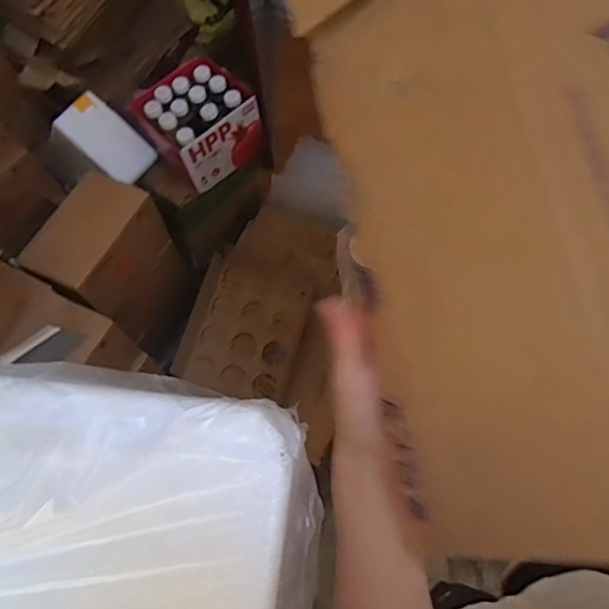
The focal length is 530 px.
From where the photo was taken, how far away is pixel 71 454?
0.255 metres

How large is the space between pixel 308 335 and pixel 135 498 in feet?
3.909

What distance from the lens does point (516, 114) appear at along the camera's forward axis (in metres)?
0.296

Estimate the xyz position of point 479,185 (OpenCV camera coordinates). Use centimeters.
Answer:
(10.2, -7.0, 31.1)

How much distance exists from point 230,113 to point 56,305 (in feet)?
1.915

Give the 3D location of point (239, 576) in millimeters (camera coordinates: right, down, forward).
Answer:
(-29, 124, 242)

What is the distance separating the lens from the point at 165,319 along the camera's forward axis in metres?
1.500

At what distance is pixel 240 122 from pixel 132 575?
1.155 metres

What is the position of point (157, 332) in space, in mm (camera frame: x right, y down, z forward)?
(-410, 78, 1488)

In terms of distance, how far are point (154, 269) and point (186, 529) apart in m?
1.289

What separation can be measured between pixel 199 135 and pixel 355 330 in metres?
0.987

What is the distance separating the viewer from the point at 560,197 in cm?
28.3

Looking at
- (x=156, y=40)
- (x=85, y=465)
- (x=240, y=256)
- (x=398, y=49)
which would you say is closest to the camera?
(x=85, y=465)

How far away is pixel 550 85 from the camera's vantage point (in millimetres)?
285

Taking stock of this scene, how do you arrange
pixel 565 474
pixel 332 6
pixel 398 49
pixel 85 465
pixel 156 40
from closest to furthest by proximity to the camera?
1. pixel 85 465
2. pixel 565 474
3. pixel 398 49
4. pixel 332 6
5. pixel 156 40

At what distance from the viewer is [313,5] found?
41.1 centimetres

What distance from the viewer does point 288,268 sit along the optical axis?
1455 mm

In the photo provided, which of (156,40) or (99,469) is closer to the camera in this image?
(99,469)

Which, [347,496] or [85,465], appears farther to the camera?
[347,496]

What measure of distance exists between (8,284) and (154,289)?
51.1cm

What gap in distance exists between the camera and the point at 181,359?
146.1cm

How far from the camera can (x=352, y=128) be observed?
38.6 cm

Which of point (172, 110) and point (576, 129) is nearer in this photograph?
point (576, 129)
